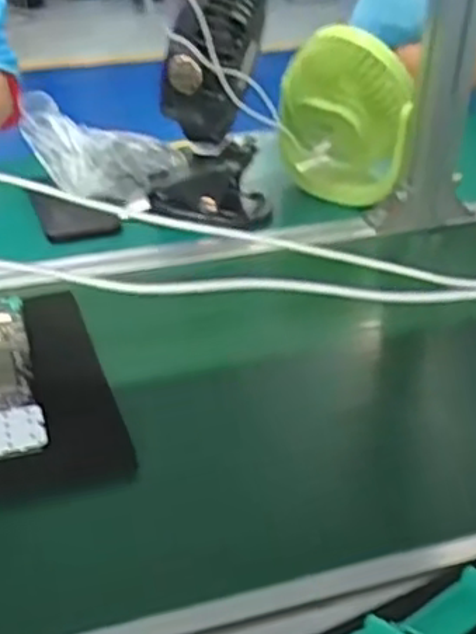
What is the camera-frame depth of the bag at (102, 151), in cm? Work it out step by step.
Edge pixels: (21, 101), (186, 169)
True span across the view ≈ 19.4 cm
Span in the image = √((186 − 21)² + (169 − 101)²) = 178 px
Focal length ≈ 790 px
Distance from the camera = focal length × true span / span in the image = 790 × 19.4 / 178 = 86.1 cm
